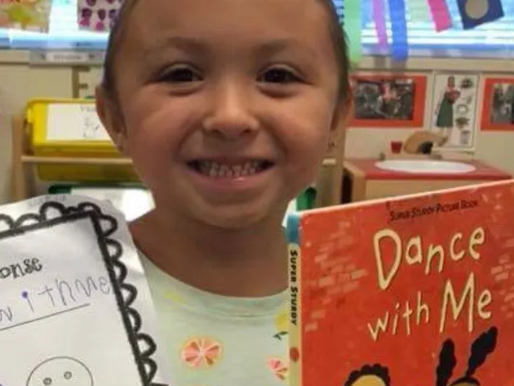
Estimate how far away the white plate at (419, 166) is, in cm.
183.9
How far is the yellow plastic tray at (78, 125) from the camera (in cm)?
179.4
